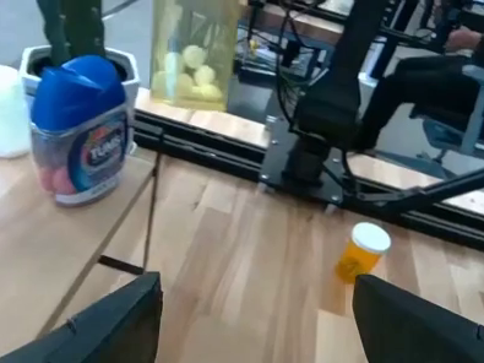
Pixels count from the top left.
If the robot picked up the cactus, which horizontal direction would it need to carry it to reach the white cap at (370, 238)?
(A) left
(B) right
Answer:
B
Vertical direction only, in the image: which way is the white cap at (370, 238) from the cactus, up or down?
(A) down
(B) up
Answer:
A
